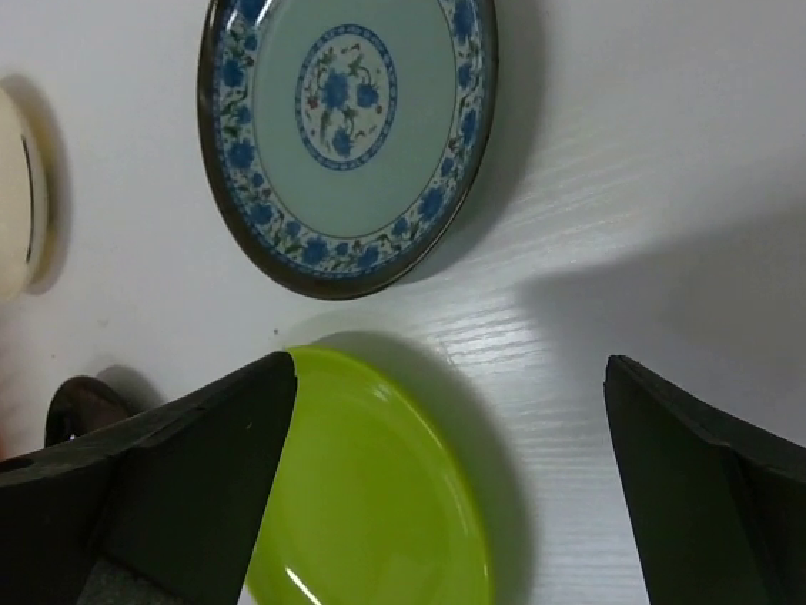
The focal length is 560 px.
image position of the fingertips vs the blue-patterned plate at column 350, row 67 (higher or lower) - lower
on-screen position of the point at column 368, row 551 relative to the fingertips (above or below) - below
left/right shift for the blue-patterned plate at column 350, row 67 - 4.0cm to the left
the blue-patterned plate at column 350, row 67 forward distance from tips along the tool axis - 11.9cm
